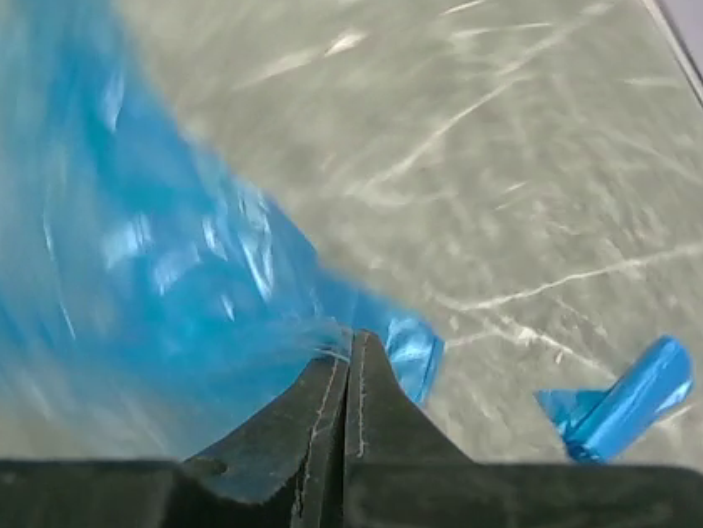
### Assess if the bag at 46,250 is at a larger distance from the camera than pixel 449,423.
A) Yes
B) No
B

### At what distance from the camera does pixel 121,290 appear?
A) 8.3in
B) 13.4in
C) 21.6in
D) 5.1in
B

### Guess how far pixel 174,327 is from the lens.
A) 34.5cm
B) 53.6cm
A

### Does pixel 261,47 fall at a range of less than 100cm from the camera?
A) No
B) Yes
B

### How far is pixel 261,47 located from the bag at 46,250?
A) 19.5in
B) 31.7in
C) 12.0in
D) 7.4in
D

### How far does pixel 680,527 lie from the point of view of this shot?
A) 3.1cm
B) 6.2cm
A

